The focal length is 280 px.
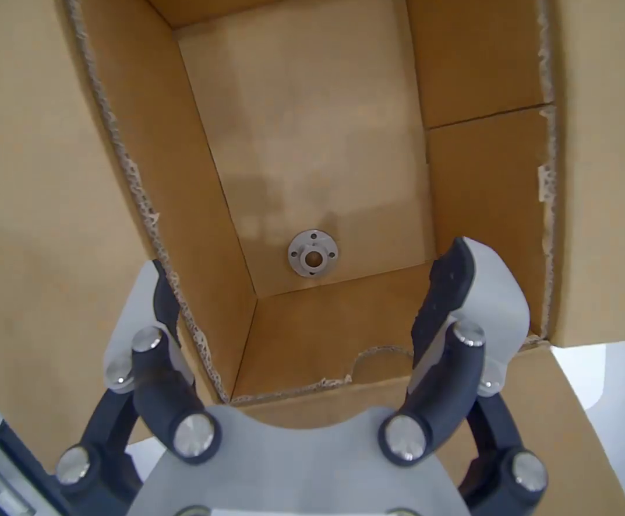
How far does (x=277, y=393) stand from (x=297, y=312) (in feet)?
0.328

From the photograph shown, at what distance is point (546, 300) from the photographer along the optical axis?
17.2 centimetres

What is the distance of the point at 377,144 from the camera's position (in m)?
0.278

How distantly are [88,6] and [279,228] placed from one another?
0.220 metres

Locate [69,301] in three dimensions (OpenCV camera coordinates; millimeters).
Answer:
(-132, 24, 145)

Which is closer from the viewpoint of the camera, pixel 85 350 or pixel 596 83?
pixel 596 83

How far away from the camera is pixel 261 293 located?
12.99 inches

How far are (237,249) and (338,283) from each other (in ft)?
0.393

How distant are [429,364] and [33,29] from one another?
0.211 meters

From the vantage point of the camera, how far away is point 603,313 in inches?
6.38

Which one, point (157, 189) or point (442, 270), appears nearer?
point (442, 270)

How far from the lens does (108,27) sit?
0.137 meters

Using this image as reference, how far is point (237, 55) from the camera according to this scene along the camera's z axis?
9.60 inches

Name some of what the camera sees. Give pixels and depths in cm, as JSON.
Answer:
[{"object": "box", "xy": [140, 92], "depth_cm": 16.2}]

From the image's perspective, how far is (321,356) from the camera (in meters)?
0.221

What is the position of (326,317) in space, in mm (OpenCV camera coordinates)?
(12, 57, 268)

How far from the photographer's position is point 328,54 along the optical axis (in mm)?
247
